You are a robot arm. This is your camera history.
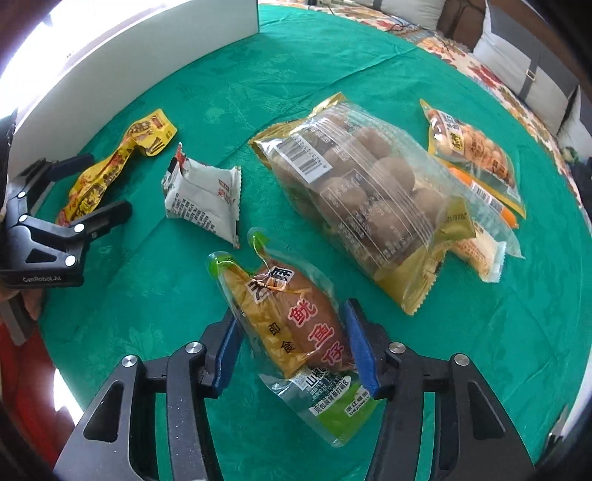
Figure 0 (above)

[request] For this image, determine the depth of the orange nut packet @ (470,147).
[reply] 5.6 in
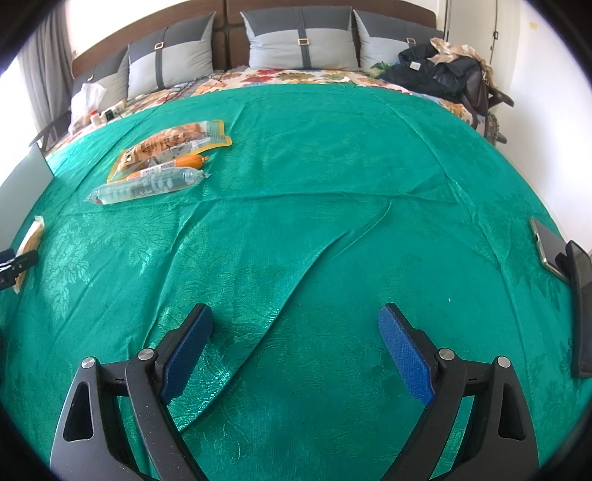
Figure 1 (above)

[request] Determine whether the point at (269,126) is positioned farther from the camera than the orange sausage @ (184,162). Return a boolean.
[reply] True
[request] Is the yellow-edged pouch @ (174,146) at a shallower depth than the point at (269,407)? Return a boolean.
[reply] False
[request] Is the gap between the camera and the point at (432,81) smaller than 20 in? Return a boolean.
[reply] False
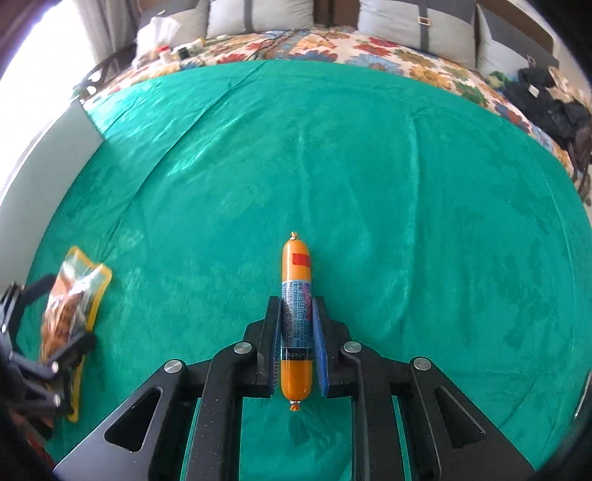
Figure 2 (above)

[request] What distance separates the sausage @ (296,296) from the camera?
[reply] 4.3 in
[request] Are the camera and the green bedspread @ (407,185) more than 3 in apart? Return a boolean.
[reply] True
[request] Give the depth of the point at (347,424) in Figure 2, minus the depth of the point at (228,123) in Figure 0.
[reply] -2.9 in
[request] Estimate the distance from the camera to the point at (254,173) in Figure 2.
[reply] 6.8 in
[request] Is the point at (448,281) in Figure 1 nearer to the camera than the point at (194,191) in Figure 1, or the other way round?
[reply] The point at (448,281) in Figure 1
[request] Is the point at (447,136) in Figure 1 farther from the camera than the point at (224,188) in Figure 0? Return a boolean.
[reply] True
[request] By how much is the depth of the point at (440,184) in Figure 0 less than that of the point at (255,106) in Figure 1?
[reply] 8.9 in
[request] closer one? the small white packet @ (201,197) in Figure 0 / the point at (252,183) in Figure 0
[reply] The small white packet @ (201,197) in Figure 0
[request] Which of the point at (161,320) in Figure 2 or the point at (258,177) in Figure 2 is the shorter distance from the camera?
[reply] The point at (161,320) in Figure 2
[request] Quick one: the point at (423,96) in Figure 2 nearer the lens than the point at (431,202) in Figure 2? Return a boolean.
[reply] False
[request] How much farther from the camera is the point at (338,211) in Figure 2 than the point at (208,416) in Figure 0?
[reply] 2.1 in
